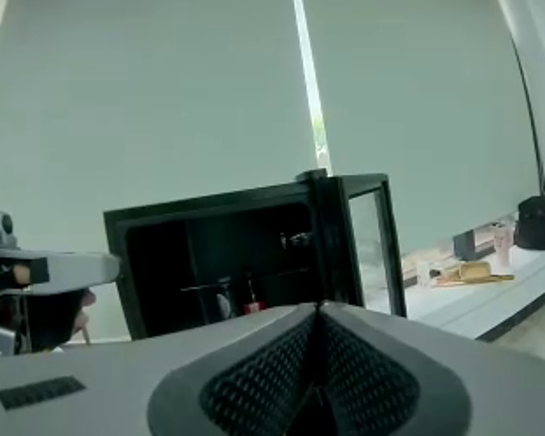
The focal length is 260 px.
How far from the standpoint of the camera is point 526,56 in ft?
3.878

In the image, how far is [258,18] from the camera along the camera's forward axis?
3.529ft

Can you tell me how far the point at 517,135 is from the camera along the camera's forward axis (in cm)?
129.4

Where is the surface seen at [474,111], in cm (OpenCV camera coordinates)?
(122.3, -62.2, 123.3)

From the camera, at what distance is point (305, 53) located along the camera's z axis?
43.65 inches

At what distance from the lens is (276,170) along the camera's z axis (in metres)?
1.165

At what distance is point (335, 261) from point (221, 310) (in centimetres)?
44.4

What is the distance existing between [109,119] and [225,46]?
0.626 meters

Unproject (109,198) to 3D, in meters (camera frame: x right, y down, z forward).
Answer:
(-0.720, -0.064, 1.116)

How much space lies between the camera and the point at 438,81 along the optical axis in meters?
1.187

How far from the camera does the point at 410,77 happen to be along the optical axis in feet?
3.834

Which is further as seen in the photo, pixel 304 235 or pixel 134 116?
pixel 134 116

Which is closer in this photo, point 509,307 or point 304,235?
point 304,235

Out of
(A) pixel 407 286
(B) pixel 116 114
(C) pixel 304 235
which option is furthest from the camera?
(A) pixel 407 286

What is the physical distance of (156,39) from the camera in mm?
1052

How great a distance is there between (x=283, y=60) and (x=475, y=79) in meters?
1.255

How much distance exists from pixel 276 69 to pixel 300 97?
17.9cm

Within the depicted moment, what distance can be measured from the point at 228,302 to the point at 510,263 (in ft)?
5.120

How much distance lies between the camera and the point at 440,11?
1.144m

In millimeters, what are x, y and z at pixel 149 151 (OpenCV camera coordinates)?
(-541, -273, 1109)

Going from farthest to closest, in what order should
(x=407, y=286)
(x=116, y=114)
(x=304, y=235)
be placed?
(x=407, y=286) > (x=116, y=114) > (x=304, y=235)

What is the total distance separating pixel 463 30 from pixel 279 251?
5.992 ft
